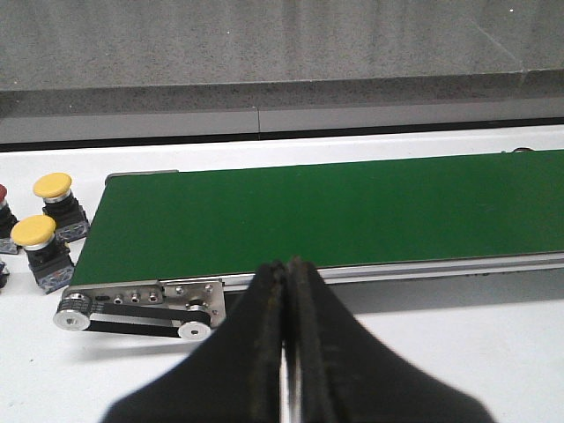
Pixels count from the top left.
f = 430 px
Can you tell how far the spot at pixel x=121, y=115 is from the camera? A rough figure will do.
62 centimeters
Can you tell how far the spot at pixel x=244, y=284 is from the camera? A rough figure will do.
38 centimeters
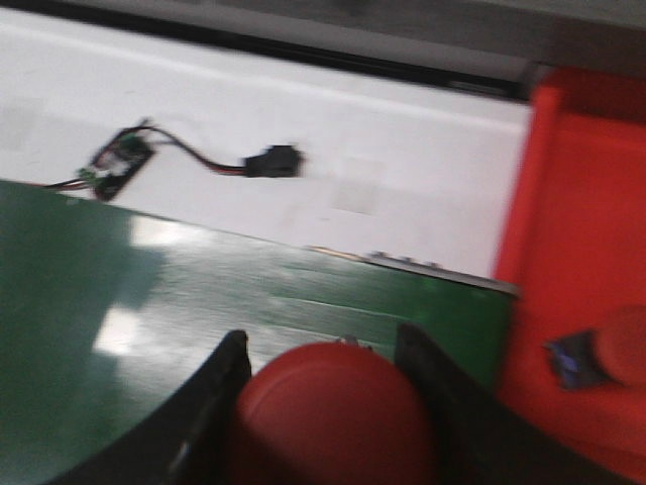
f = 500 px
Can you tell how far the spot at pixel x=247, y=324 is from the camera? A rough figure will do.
25 centimeters
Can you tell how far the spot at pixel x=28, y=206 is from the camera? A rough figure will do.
28 centimeters
